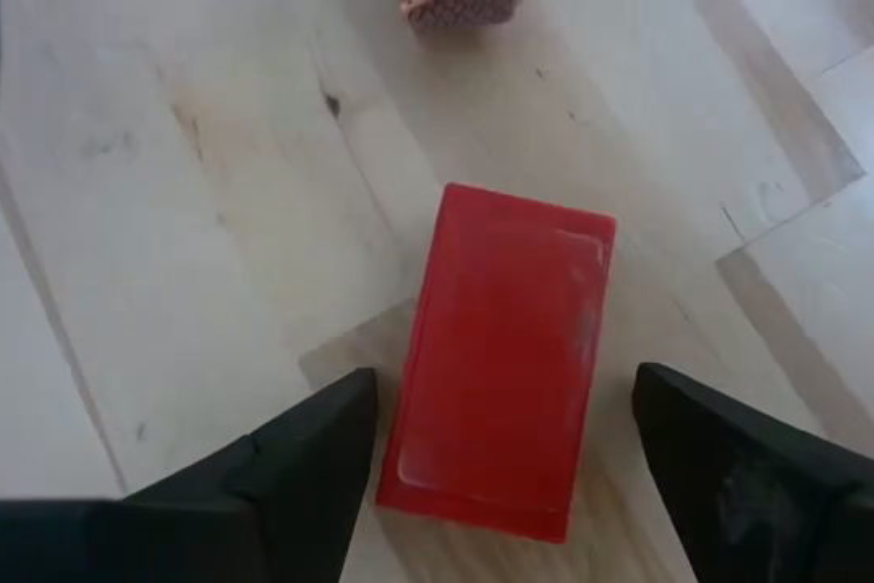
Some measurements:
Q: how much do i slide the jaws over and up or down so they're lined up on the red block at column 500, row 381
(Unit: cm)
A: 0.3 cm left and 0.9 cm up
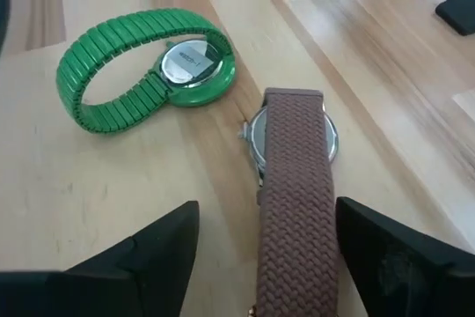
Q: how much do i slide the jaws over and up or down so they're lined up on the woven strap at column 294, row 177
(Unit: cm)
A: 0.6 cm right and 1.9 cm up
